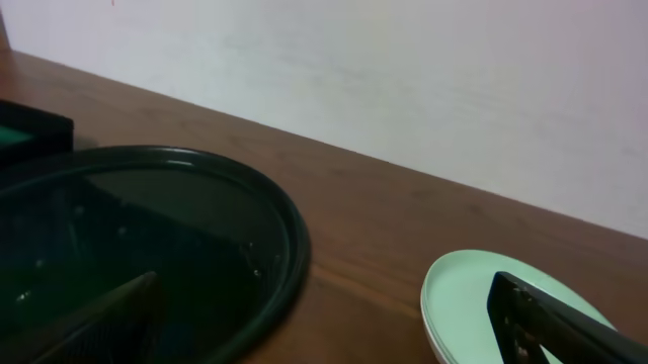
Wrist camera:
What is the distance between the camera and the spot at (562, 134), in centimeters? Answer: 49.0 centimeters
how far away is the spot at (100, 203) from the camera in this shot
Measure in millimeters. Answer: 370 millimeters
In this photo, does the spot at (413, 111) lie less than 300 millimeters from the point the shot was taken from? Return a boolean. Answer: false
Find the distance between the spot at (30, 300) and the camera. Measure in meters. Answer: 0.254 meters
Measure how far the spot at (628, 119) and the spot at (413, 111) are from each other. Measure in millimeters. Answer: 293 millimeters
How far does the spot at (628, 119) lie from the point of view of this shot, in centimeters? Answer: 45.6 centimeters
